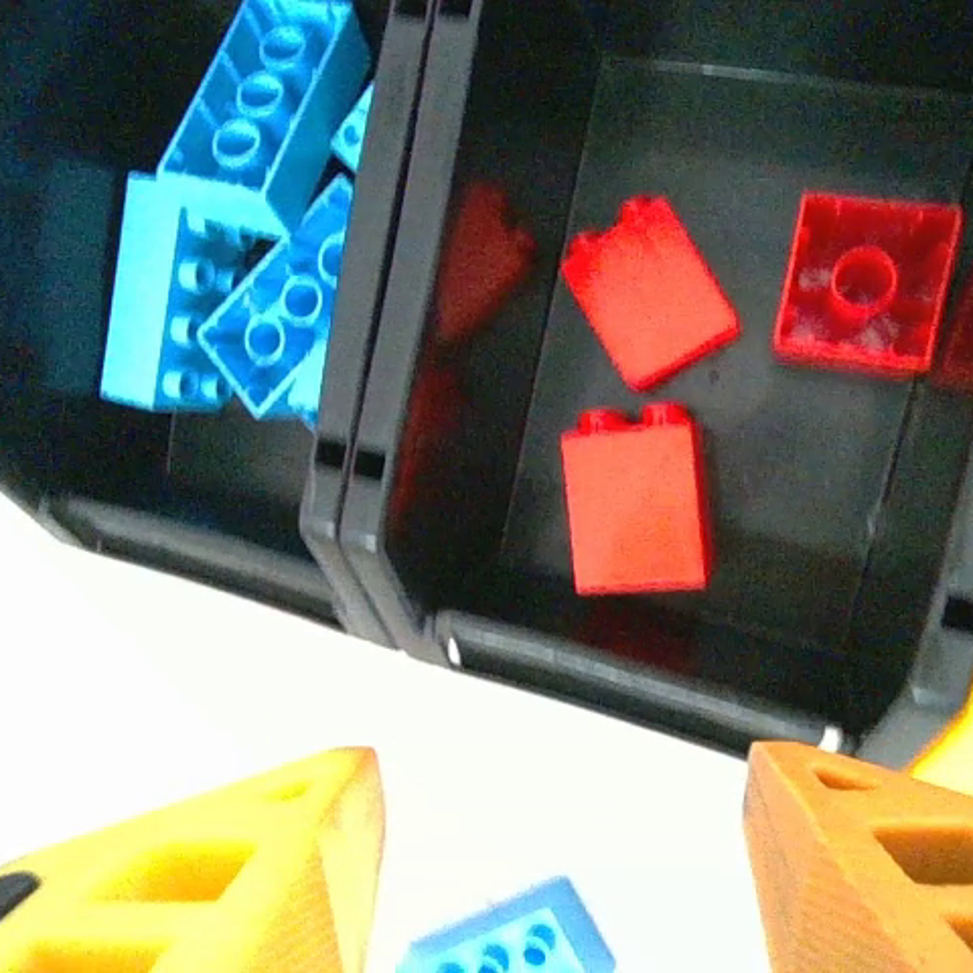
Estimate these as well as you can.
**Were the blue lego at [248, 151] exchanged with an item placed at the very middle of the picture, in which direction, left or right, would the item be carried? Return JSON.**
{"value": "left"}

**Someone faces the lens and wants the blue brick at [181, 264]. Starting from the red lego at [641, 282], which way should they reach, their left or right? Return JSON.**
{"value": "right"}

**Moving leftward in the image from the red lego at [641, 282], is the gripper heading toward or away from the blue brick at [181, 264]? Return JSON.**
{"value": "toward"}

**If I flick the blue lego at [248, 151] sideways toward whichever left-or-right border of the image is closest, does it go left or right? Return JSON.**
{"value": "left"}

